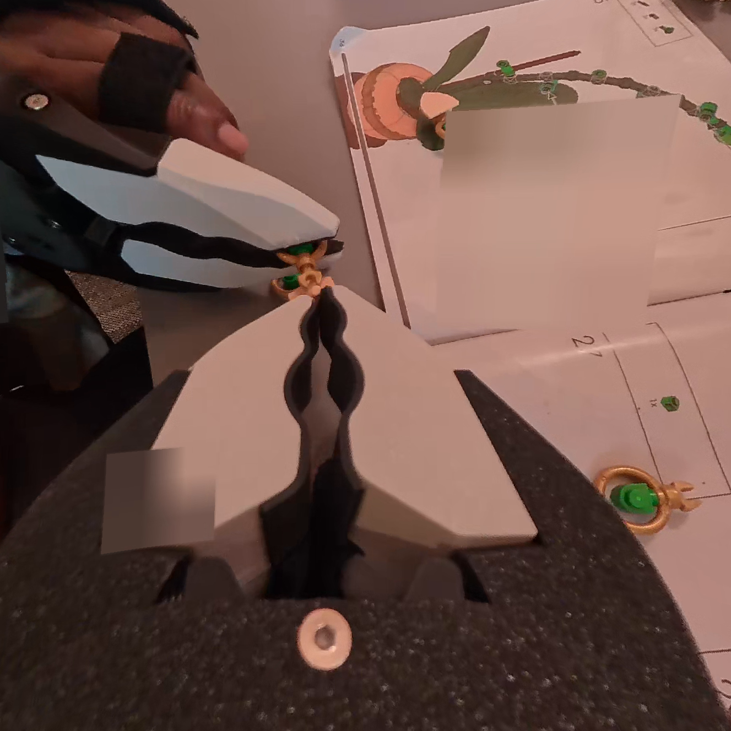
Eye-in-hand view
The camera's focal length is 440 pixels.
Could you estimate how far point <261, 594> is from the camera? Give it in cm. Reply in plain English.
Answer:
The range from the camera to point <261, 594> is 14.0 cm.
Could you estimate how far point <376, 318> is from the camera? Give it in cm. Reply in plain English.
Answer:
The range from the camera to point <376, 318> is 11.2 cm.
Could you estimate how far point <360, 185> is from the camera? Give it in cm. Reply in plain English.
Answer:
The range from the camera to point <360, 185> is 20.1 cm.
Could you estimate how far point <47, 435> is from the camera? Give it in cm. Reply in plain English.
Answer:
The range from the camera to point <47, 435> is 25.1 cm.
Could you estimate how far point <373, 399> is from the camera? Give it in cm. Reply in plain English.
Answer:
The range from the camera to point <373, 399> is 8.8 cm.
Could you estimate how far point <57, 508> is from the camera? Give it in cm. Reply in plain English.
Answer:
The range from the camera to point <57, 508> is 6.5 cm.
